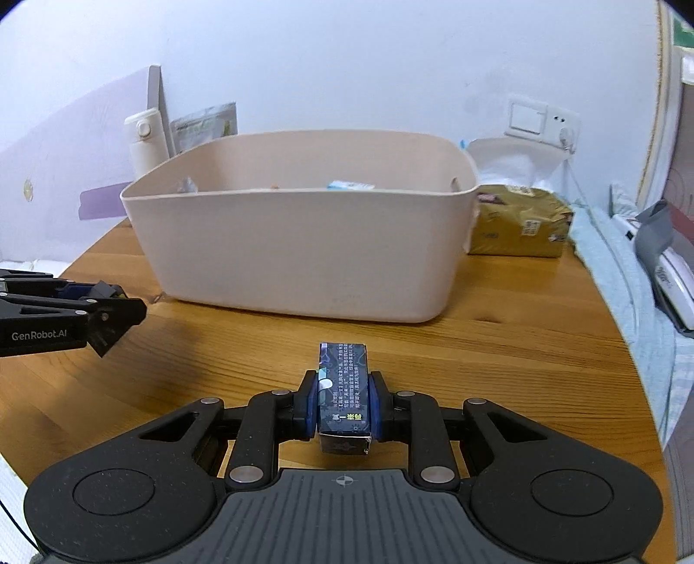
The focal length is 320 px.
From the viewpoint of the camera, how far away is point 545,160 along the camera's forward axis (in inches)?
12.03

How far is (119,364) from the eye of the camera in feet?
0.770

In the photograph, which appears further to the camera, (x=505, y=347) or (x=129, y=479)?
(x=505, y=347)

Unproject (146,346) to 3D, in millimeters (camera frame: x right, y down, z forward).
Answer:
(-178, 37, 251)

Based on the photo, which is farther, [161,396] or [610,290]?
[610,290]

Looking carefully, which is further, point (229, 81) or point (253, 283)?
point (229, 81)

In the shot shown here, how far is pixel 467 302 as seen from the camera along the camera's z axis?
0.932 feet

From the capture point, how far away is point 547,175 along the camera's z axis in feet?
1.061

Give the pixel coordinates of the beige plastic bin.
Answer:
(304, 255)

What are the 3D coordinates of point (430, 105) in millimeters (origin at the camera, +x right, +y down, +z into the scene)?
(172, -398, 541)

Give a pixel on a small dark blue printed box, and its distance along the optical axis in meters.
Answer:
(344, 391), 0.122 meters

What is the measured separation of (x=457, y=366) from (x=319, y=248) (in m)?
0.132

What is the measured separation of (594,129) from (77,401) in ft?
3.075

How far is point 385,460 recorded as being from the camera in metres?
0.176

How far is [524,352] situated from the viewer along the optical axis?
0.773 ft

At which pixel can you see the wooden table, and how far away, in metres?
[499,347], 0.241 metres

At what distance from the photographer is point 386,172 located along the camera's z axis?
13.99 inches

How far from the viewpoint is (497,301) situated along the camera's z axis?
0.283 meters

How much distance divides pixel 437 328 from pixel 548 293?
14.2cm

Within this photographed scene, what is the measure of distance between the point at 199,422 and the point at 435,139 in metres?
0.346
